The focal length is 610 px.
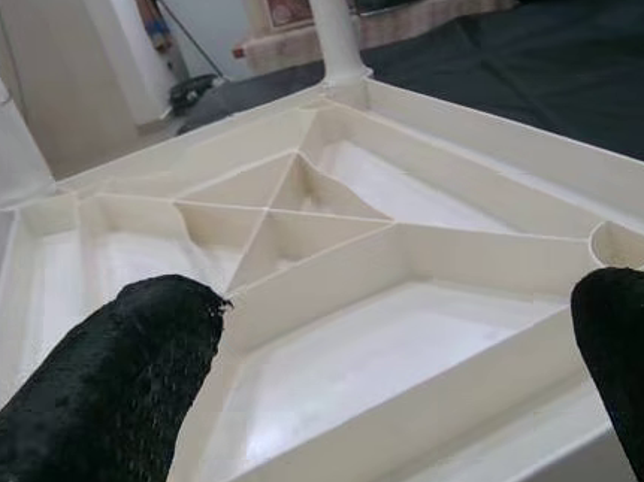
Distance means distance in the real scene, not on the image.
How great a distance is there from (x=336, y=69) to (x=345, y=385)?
14.89 inches

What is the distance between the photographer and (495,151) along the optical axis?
377 mm

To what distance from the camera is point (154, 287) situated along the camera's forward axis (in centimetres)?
9.0

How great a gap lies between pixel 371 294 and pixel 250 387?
0.07m

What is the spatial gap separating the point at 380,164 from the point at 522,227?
0.16 metres

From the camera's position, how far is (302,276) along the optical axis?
0.919ft

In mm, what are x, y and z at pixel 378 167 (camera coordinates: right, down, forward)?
(41, -52, 432)

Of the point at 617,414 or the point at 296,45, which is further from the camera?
the point at 296,45

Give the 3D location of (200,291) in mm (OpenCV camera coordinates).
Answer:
(-19, 8, 98)

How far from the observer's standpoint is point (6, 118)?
48.4cm

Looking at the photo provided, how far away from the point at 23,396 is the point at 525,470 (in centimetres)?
12.7

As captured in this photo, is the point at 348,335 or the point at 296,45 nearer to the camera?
the point at 348,335

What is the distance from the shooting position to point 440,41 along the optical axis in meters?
0.80

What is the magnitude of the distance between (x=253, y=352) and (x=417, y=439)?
0.10 m

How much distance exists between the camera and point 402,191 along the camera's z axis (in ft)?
1.26

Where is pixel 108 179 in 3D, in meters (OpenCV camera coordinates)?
(-0.166, -0.048, 0.486)

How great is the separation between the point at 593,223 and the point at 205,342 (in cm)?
20.0

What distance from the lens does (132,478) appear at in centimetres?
7.3

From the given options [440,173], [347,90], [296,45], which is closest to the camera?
[440,173]

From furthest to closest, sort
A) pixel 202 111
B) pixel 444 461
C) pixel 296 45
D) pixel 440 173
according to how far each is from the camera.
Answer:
pixel 296 45
pixel 202 111
pixel 440 173
pixel 444 461

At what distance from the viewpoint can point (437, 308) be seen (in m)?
0.27

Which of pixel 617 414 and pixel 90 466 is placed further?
pixel 617 414

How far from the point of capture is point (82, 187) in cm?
49.2
